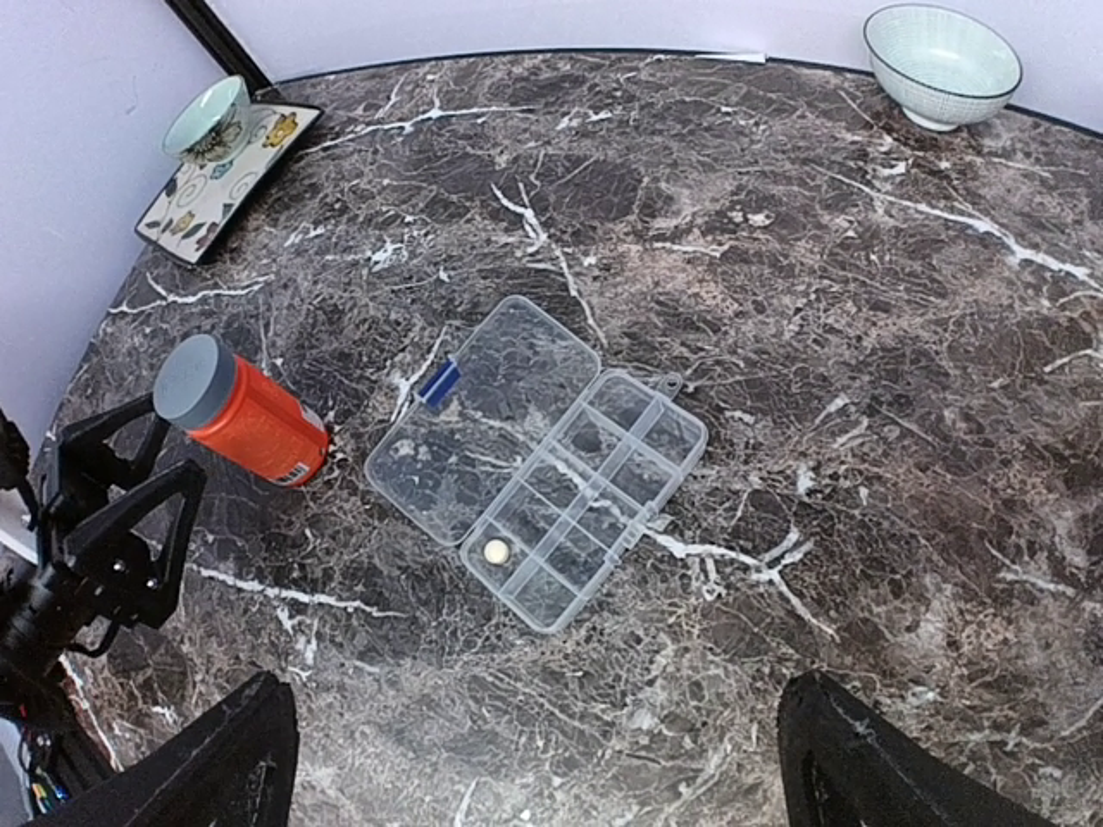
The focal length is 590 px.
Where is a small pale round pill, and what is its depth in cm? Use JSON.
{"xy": [495, 550], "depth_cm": 29.7}
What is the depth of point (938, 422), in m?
0.253
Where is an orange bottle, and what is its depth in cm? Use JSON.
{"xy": [231, 409], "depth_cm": 28.3}
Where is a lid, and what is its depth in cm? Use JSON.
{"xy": [488, 409], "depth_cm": 33.8}
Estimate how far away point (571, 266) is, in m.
0.360
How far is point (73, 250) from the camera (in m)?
0.538
